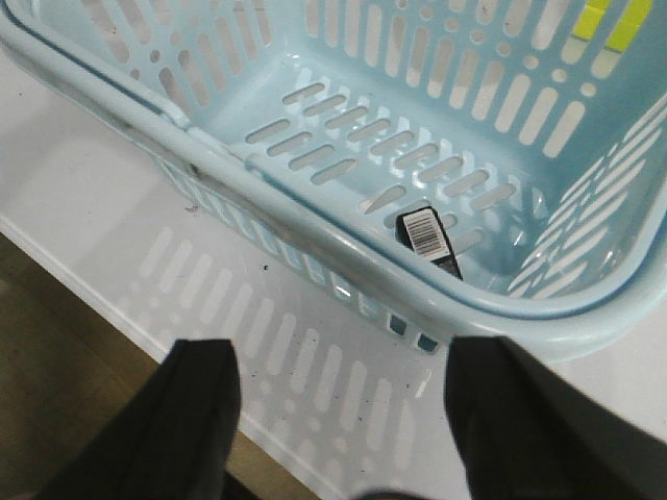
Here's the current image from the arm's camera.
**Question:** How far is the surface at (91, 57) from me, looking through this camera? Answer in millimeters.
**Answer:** The camera is 207 mm from the surface at (91, 57).

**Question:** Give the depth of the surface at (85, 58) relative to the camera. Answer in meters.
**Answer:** Looks like 0.207 m.

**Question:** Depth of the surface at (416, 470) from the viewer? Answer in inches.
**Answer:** Depth: 12.2 in.

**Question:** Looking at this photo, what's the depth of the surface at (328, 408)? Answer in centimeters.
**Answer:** 32.5 cm.

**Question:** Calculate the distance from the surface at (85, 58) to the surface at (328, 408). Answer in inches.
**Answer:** Looks like 9.3 in.

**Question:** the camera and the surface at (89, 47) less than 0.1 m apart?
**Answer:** Nope

